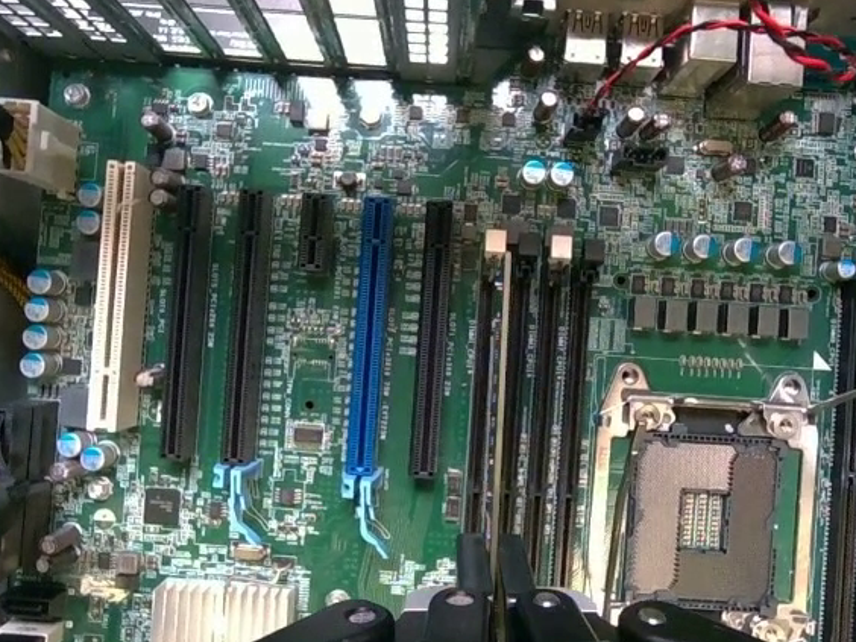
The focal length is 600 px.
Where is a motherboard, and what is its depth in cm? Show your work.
Pixel: (369, 322)
Endpoints: (31, 377), (833, 377)
Size in pixels = 833 - 31 = 802 px
Real size ≈ 27.2 cm
Depth = focal length * real size / size in pixels = 600 * 27.2 / 802 = 20.3 cm
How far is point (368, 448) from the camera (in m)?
0.20
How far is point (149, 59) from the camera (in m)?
0.20
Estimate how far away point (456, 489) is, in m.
0.20
